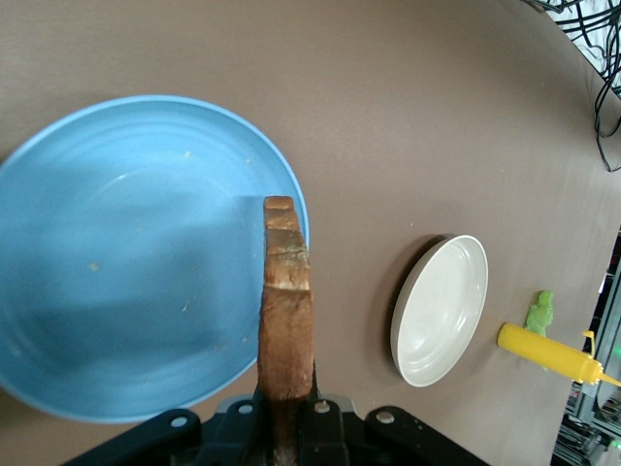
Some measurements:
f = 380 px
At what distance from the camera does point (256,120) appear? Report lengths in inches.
Depth: 11 inches.
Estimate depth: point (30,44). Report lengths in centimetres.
Maybe 18 centimetres.
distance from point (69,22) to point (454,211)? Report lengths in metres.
Approximately 0.43 metres.
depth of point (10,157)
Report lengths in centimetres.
The depth is 17 centimetres.
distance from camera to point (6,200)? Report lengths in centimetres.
The depth is 17 centimetres.
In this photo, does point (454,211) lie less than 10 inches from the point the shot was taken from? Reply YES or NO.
NO
